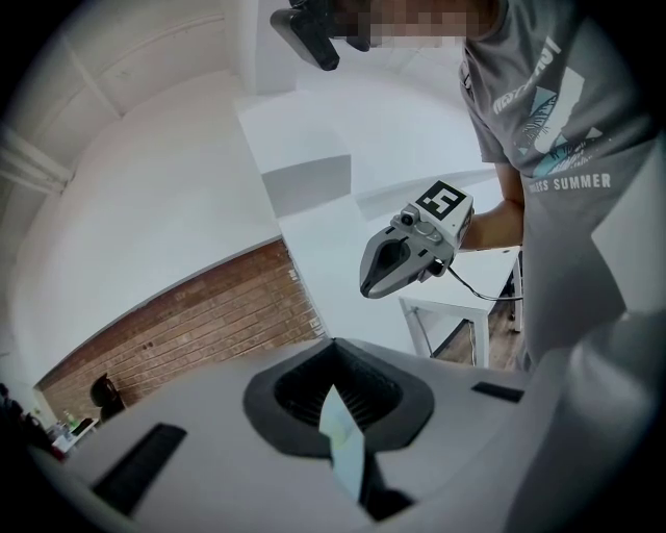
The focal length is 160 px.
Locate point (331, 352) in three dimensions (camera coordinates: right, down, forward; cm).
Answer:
(-0.1, 6.0, 9.8)

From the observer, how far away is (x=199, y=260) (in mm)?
599

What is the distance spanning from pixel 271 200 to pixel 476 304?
1.013 m

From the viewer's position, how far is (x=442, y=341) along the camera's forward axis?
1188 millimetres

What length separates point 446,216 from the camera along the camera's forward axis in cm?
17.4

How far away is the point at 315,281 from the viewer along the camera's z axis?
70.5cm

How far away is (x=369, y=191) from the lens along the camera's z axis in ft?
2.914

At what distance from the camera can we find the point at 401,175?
3.201 feet

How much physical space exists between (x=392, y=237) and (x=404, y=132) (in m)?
1.401

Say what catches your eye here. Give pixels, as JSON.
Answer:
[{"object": "brick wall", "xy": [188, 323]}]

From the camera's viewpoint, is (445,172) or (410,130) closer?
(410,130)

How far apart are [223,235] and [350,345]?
0.774 m

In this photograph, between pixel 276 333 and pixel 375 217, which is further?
pixel 375 217

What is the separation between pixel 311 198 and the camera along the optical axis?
0.693 m

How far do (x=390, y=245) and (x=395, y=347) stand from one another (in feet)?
2.671

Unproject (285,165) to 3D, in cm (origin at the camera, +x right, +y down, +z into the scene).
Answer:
(-18.2, -38.4, 53.6)

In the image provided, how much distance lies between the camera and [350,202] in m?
0.777

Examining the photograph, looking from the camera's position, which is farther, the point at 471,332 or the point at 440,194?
the point at 471,332
